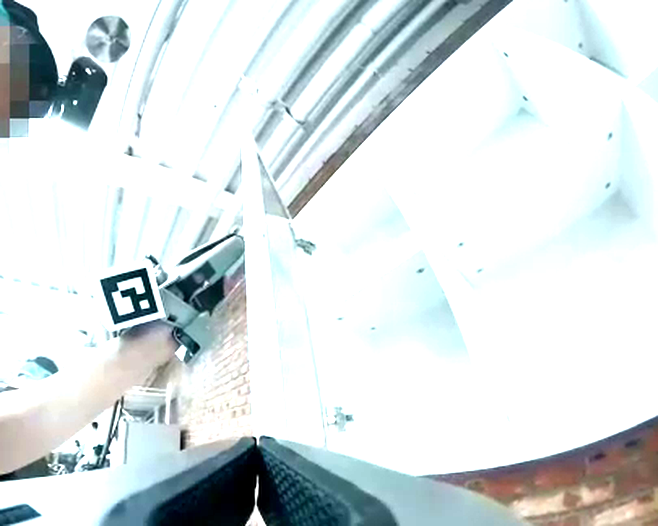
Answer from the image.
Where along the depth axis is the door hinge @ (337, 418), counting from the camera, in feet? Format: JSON {"estimate_ft": 1.3}
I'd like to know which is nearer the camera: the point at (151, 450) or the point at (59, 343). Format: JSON {"estimate": "point at (151, 450)"}
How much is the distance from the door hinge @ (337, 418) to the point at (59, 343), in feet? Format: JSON {"estimate_ft": 16.0}
